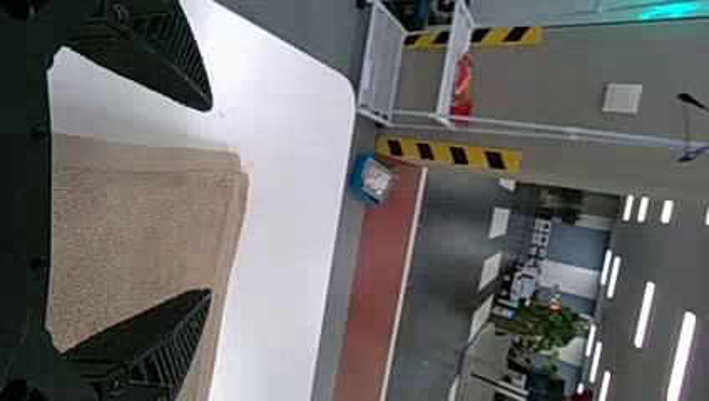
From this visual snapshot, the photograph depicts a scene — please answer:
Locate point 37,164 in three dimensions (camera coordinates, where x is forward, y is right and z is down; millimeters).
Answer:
(97, -86, -9)

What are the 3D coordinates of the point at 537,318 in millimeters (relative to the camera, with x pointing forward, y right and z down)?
(7833, 3983, 2603)

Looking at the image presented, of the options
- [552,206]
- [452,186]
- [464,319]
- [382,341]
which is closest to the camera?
[382,341]

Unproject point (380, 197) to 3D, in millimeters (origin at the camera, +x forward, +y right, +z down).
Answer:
(2046, 145, -5)

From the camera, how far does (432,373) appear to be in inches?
170.76

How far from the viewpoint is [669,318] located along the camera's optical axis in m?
5.260

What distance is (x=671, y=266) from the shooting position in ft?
18.449

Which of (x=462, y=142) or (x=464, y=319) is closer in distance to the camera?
(x=462, y=142)

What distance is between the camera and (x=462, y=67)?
1.677m

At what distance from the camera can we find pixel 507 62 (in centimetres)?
179.3

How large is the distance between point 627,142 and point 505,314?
7.328 metres

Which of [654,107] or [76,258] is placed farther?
[654,107]

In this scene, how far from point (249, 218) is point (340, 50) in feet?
5.159

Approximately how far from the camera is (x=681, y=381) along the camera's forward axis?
4393 millimetres

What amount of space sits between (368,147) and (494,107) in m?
0.692

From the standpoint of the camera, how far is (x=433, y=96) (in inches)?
77.16

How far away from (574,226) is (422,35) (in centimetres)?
1195.7

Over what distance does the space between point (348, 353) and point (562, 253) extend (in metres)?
11.553

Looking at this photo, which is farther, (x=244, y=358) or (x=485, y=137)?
(x=485, y=137)

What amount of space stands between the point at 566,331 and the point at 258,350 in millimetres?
9108

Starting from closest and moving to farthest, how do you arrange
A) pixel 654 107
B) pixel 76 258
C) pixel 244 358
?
1. pixel 76 258
2. pixel 244 358
3. pixel 654 107

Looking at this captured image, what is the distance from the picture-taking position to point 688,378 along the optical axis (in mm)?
4273

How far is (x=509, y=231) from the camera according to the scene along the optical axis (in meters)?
7.912
